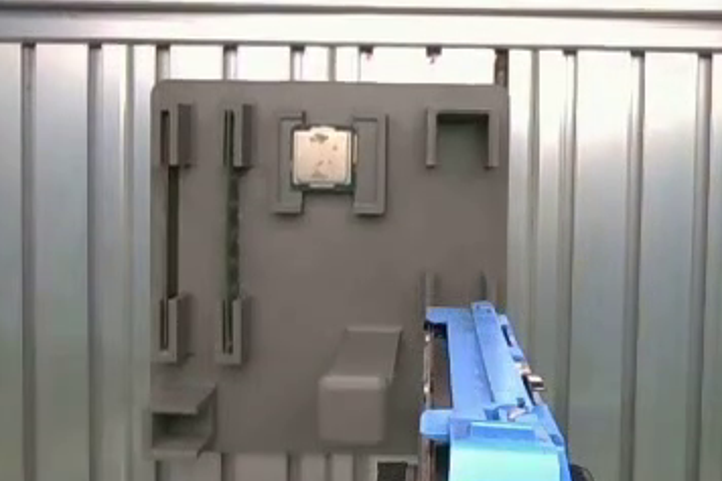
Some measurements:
Operator: Give me the width of the grey parts holder, please.
Options: 135 mm | 307 mm | 204 mm
Robot: 204 mm
